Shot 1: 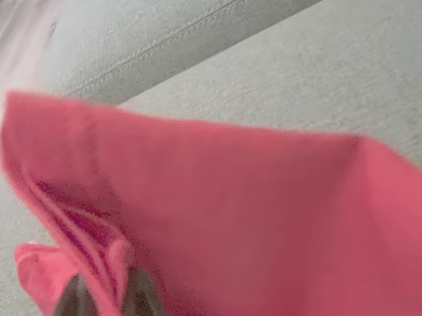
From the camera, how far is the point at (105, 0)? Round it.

around 0.63 m

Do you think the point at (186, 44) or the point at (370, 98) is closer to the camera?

the point at (370, 98)

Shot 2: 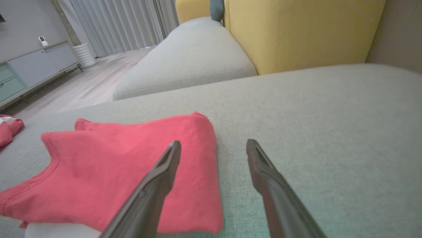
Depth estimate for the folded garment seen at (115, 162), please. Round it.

around 0.16 m

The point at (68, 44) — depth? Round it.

around 2.37 m

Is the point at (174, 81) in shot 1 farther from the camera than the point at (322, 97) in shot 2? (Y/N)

Y

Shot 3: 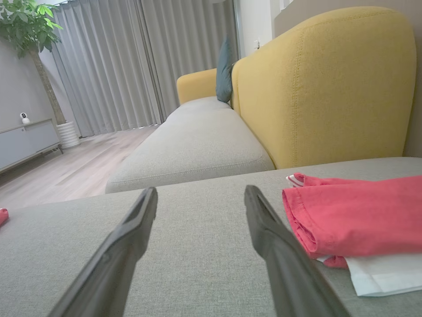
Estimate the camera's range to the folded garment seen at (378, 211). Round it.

around 0.24 m

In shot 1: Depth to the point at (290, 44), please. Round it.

around 0.33 m

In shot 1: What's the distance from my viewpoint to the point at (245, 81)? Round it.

around 0.32 m

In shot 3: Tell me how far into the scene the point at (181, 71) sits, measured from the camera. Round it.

around 3.60 m

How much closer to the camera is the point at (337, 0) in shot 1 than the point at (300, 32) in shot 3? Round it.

0.18 m

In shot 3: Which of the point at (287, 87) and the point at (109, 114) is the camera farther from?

the point at (109, 114)

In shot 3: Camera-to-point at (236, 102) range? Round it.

around 1.74 m

